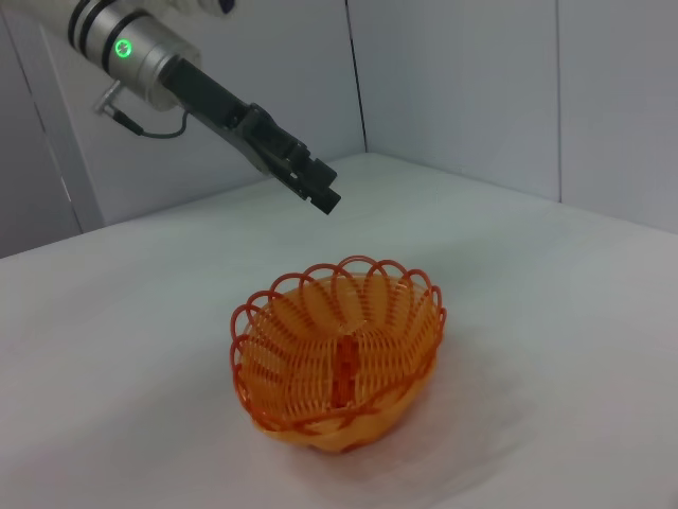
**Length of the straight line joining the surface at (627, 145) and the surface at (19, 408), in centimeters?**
Straight line: 52.9cm.

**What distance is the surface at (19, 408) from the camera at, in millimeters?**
The depth is 461mm.

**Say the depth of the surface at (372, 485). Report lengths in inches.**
13.1in from the camera.

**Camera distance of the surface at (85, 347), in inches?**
The depth is 20.9in.

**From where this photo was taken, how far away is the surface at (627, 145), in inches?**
Roughly 22.1in.

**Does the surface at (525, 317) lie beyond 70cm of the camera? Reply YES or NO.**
NO

